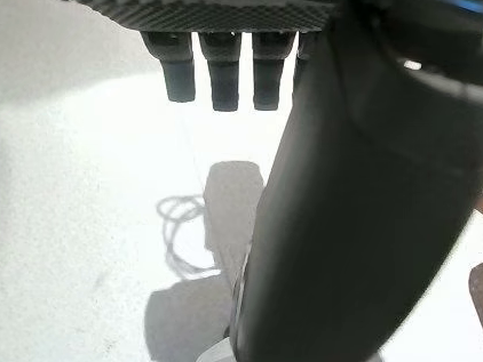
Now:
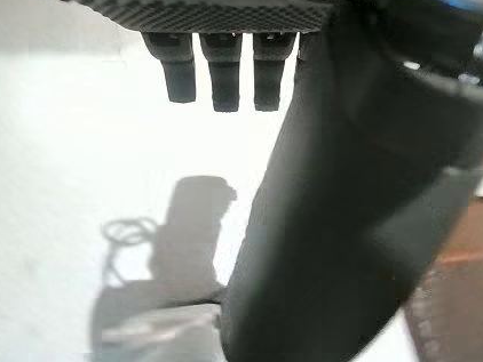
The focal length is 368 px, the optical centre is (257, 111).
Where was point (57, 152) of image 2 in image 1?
[115, 168]
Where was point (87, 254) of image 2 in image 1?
[153, 267]
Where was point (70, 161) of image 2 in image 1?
[128, 176]
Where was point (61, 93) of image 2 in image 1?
[112, 109]
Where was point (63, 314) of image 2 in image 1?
[137, 327]
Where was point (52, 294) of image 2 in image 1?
[124, 307]
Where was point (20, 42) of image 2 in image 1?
[69, 63]
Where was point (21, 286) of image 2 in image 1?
[95, 300]
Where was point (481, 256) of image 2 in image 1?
out of view
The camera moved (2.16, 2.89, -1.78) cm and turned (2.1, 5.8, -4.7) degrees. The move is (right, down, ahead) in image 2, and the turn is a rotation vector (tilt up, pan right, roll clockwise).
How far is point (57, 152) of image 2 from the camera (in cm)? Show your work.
In image 1: (115, 168)
Lens distortion: small
Without the rotation = (115, 168) rotated by (-2.1, -5.8, 4.7) degrees = (64, 171)
Disparity in y = 171 - 152 = 19 px
Pixels from centre = 171 - 111 = 60 px
Depth = (focal length * move down - pixels from centre * move ahead) / disparity = (368 * 2.89 - 60 * (-1.78)) / 19 = (1063.52 - (-106.8)) / 19 = 1170.32 / 19 = 61.6 cm
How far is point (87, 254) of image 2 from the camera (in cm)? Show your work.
In image 1: (153, 267)
Lens distortion: small
Without the rotation = (153, 267) rotated by (-2.1, -5.8, 4.7) degrees = (95, 278)
Disparity in y = 278 - 254 = 24 px
Pixels from centre = 278 - 111 = 167 px
Depth = (focal length * move down - pixels from centre * move ahead) / disparity = (368 * 2.89 - 167 * (-1.78)) / 24 = (1063.52 - (-297.26)) / 24 = 1360.78 / 24 = 56.7 cm
